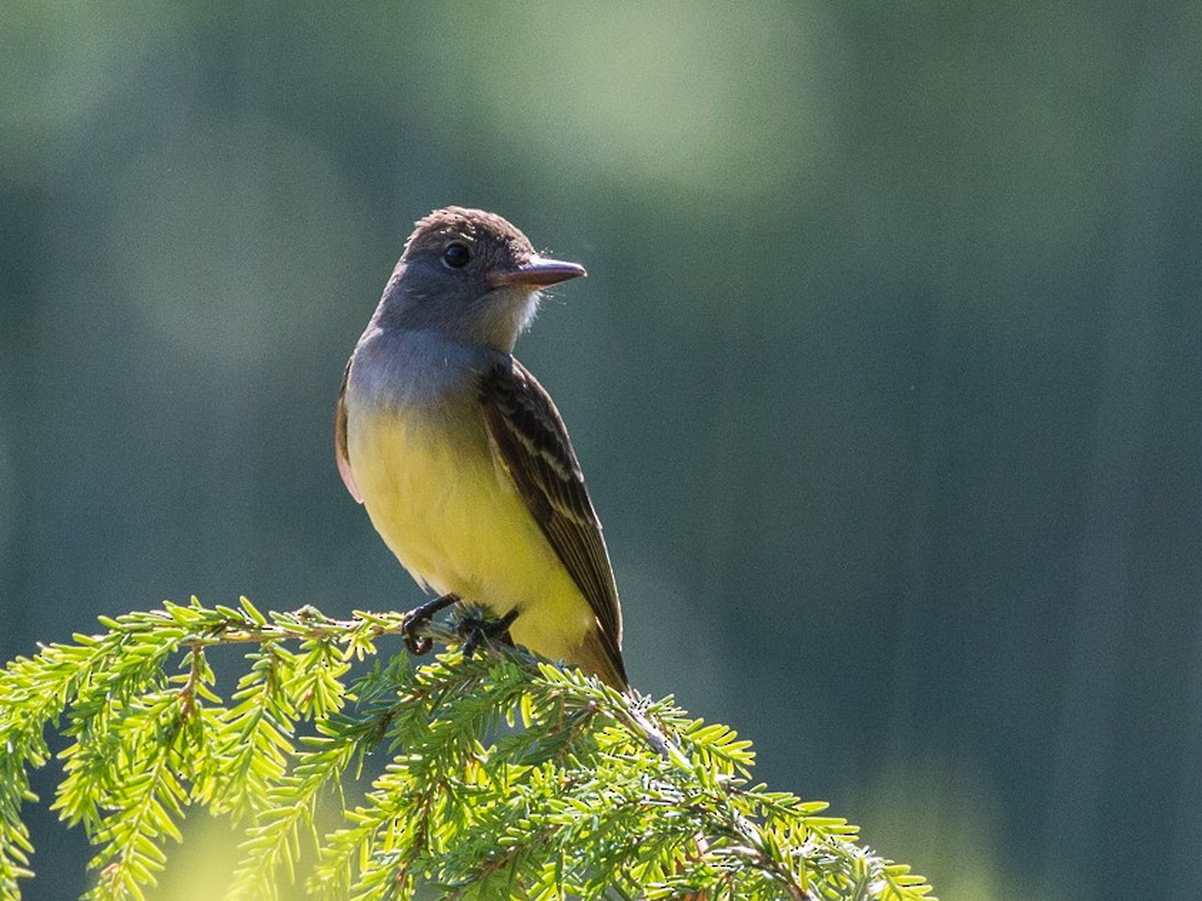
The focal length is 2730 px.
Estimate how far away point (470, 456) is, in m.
0.771
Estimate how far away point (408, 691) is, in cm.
61.3
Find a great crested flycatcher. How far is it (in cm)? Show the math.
Pixel: (478, 447)
Endpoints: (417, 223), (538, 653)
Apparent size = √((538 − 417)² + (653 − 223)²) = 447 px
True size ≈ 12.7 cm
Distance = focal length × true size ÷ apparent size = 2730 × 12.7 ÷ 447 = 77.6 cm
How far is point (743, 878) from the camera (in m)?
0.521
